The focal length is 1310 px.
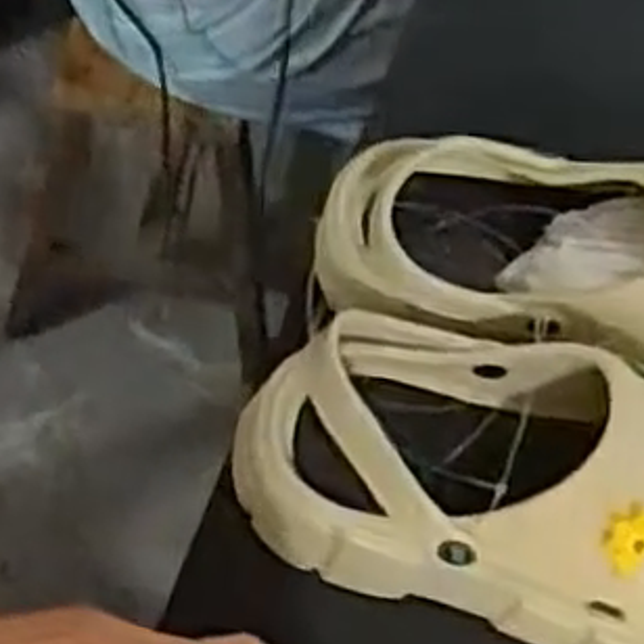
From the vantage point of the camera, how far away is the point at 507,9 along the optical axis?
94.2cm

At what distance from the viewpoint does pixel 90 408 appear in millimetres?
1442

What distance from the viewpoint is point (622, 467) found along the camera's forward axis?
54.7 centimetres

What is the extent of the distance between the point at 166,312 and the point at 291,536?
35.87 inches

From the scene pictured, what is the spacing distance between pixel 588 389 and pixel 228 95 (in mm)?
486

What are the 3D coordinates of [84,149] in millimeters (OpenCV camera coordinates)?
(-258, -188, 1404)

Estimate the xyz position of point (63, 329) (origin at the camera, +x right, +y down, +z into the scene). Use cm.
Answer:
(-29.1, 0.8, 145.8)

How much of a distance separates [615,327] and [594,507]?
0.297 feet

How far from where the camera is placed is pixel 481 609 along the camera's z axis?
583 millimetres

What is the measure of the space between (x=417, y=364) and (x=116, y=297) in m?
0.865

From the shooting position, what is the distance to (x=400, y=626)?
0.697m

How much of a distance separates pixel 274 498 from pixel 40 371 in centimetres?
84.8

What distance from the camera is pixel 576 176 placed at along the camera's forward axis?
2.040 feet

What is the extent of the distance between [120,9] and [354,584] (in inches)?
19.57

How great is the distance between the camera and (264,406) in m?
0.588

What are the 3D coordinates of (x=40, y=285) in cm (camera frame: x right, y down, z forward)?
(-30.9, -4.0, 141.6)

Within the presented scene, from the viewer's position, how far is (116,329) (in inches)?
57.79

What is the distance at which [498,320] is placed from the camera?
23.34 inches
